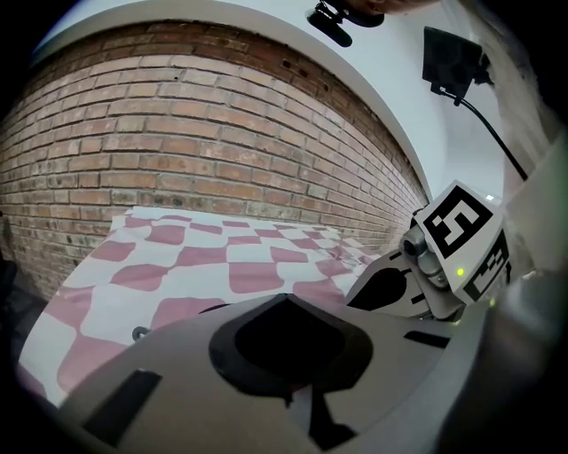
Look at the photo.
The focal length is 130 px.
The 3D distance between the surface at 366,137 and the surface at 308,281 comes to 80.9 centimeters.
Of the surface at 338,283 and the surface at 205,163, the one farther from the camera is the surface at 205,163.
The distance between the lens and the surface at 264,150 is 41.9 centimeters.
The estimated depth of the surface at 174,213 from the camera is 34.5 centimeters.
